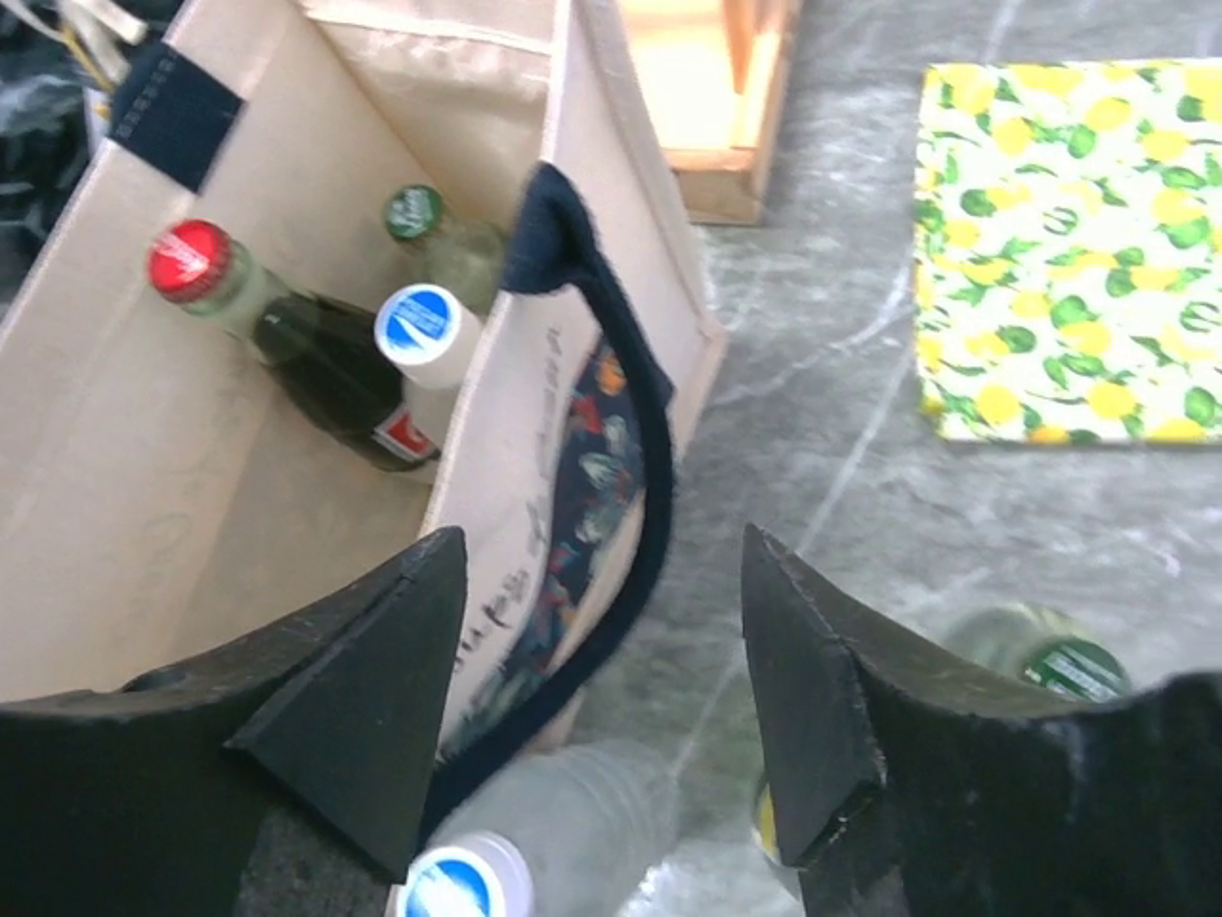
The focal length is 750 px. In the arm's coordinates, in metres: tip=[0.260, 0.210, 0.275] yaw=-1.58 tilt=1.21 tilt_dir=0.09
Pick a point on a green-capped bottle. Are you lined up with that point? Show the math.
Green-capped bottle: at (461, 253)
Spot straight below the gripper: (748, 648)
Offset right in the image ≈ -0.101 m
Offset up in the image ≈ 0.159 m
Image right, in the arm's axes = (cos(yaw), sin(yaw)) = (cos(-1.58), sin(-1.58)) = (-0.009, -1.000)
Image up, in the arm's axes = (-sin(yaw), cos(yaw)) = (1.000, -0.009)
Move = offset right × image right + offset up × image up = -0.101 × (-0.009, -1.000) + 0.159 × (1.000, -0.009) = (0.160, 0.100) m
Goal = tip + move = (0.260, 0.210) + (0.160, 0.100) = (0.420, 0.310) m
Length of the move = √(0.160² + 0.100²) = 0.189 m
Lined up (within 0.02 m)? 0.189 ≥ 0.02, so no
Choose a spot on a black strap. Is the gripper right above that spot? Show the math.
Black strap: at (554, 249)
Spot straight below the gripper: (748, 648)
Offset right in the image ≈ -0.018 m
Offset up in the image ≈ 0.080 m
Image right, in the arm's axes = (cos(yaw), sin(yaw)) = (cos(-1.58), sin(-1.58)) = (-0.009, -1.000)
Image up, in the arm's axes = (-sin(yaw), cos(yaw)) = (1.000, -0.009)
Move = offset right × image right + offset up × image up = -0.018 × (-0.009, -1.000) + 0.080 × (1.000, -0.009) = (0.080, 0.017) m
Goal = tip + move = (0.260, 0.210) + (0.080, 0.017) = (0.340, 0.227) m
Length of the move = √(0.080² + 0.017²) = 0.082 m
Lined up (within 0.02 m)? 0.082 ≥ 0.02, so no
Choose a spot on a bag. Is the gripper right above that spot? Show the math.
Bag: at (180, 511)
Spot straight below the gripper: (748, 648)
Offset right in the image ≈ -0.201 m
Offset up in the image ≈ 0.041 m
Image right, in the arm's axes = (cos(yaw), sin(yaw)) = (cos(-1.58), sin(-1.58)) = (-0.009, -1.000)
Image up, in the arm's axes = (-sin(yaw), cos(yaw)) = (1.000, -0.009)
Move = offset right × image right + offset up × image up = -0.201 × (-0.009, -1.000) + 0.041 × (1.000, -0.009) = (0.043, 0.201) m
Goal = tip + move = (0.260, 0.210) + (0.043, 0.201) = (0.303, 0.411) m
Length of the move = √(0.043² + 0.201²) = 0.206 m
Lined up (within 0.02 m)? 0.206 ≥ 0.02, so no
